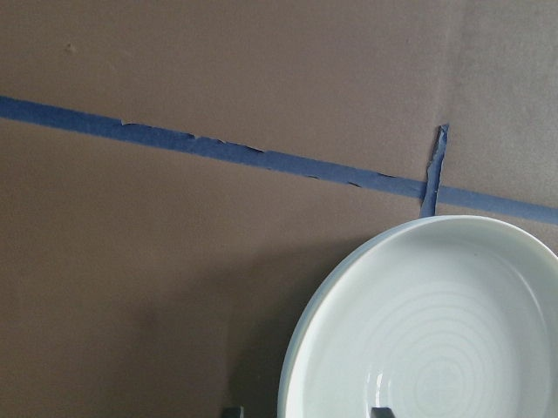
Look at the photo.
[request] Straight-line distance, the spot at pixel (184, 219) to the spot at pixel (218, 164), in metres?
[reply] Roughly 0.031 metres.
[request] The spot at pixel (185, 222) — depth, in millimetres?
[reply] Close to 194 millimetres.
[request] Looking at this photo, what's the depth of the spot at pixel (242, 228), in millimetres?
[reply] I'd estimate 200 millimetres.
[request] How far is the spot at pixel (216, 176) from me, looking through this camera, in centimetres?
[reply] The spot at pixel (216, 176) sits about 19.8 centimetres away.
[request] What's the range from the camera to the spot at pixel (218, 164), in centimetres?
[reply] 19.8 centimetres, roughly.
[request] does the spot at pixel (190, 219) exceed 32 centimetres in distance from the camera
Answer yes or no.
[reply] No
